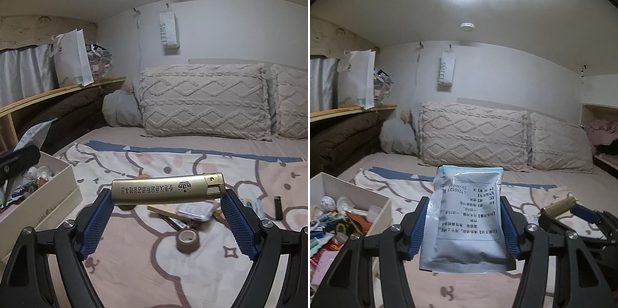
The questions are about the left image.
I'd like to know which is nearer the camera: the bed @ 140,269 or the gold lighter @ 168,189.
The gold lighter.
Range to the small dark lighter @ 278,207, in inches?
About 11.6 inches.
